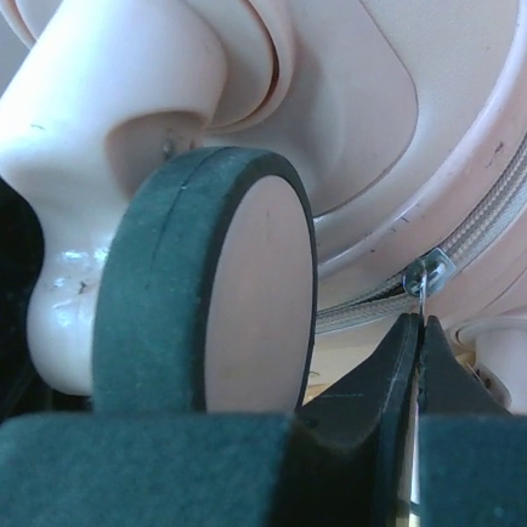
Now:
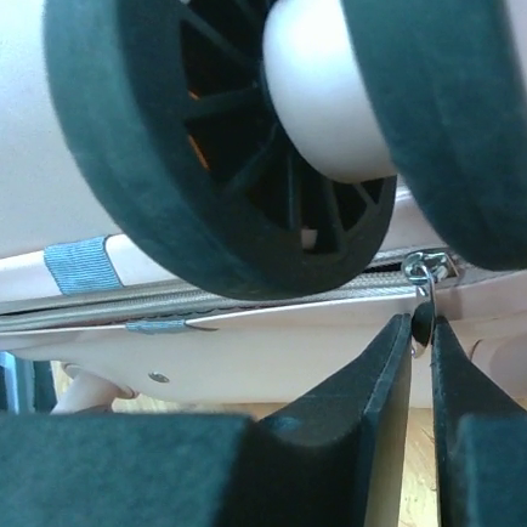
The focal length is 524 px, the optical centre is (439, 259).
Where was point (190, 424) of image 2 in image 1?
on the gripper
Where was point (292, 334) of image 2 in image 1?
hidden
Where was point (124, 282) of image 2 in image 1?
hidden
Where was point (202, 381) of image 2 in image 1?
hidden
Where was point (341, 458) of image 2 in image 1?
on the gripper
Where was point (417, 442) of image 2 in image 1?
hidden
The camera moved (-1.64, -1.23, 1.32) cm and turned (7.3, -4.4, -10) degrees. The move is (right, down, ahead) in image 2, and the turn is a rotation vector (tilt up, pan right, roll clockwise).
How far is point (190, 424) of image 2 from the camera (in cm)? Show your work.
In image 1: it moves with the camera, so can't triangulate
Depth by eye ≈ 3.6 cm
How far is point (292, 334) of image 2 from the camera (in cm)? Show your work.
In image 1: hidden, so can't triangulate
Depth by eye ≈ 19.4 cm
